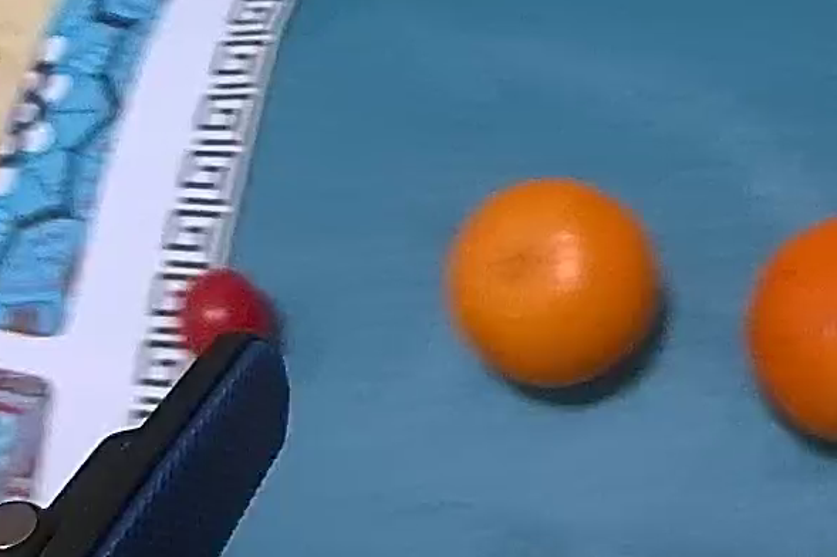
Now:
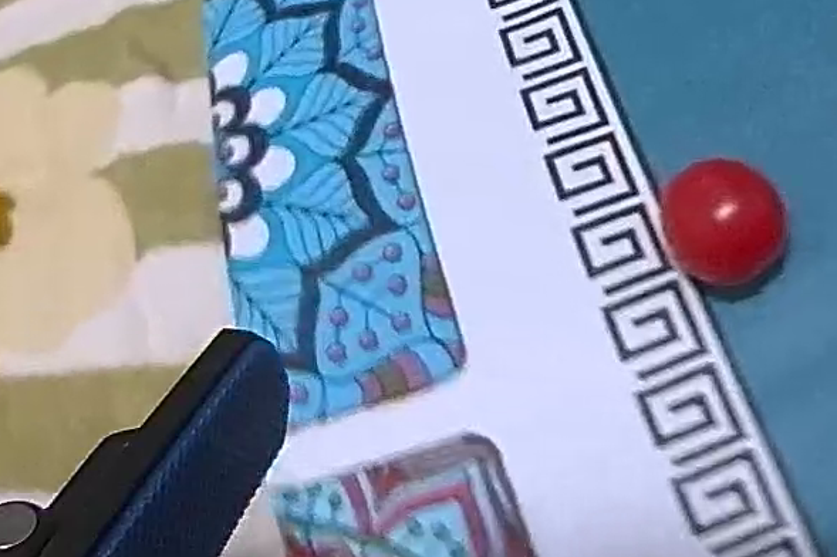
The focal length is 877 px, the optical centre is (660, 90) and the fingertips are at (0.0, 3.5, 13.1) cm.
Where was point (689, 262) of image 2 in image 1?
[181, 338]
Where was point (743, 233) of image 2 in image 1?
[211, 337]
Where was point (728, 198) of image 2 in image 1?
[222, 305]
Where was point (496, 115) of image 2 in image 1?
[164, 163]
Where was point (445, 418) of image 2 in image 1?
[36, 361]
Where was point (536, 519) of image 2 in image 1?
[45, 454]
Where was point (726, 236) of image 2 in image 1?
[204, 332]
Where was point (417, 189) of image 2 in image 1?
[96, 196]
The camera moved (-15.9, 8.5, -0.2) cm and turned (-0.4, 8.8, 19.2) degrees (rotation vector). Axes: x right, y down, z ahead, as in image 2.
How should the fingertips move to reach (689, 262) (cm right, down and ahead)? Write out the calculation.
In image 1: (181, 338)
Lens distortion: too large to triangulate
Depth by eye ~ 21.7 cm
Right of the camera = (x - centre x) * depth / focal length = (689 - 660) * 21.7 / 877 = 0.7 cm
Down from the camera = (y - centre y) * depth / focal length = (262 - 90) * 21.7 / 877 = 4.3 cm
From the fingertips = (right, down, depth) - fingertips = (0.7, 4.3, 21.7) - (0.0, 3.5, 13.1) = (0.7, 0.8, 8.6) cm
If I closed now, would that point be between the fingertips? no
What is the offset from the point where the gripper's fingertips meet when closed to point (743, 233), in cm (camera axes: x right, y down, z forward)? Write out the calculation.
In image 1: (211, 337)
Lens distortion: too large to triangulate
Depth by eye ~ 21.4 cm
Right of the camera = (x - centre x) * depth / focal length = (743 - 660) * 21.4 / 877 = 2.0 cm
Down from the camera = (y - centre y) * depth / focal length = (233 - 90) * 21.4 / 877 = 3.5 cm
From the fingertips = (right, down, depth) - fingertips = (2.0, 3.5, 21.4) - (0.0, 3.5, 13.1) = (2.0, 0.0, 8.3) cm
If I closed now, would that point be between the fingertips? no
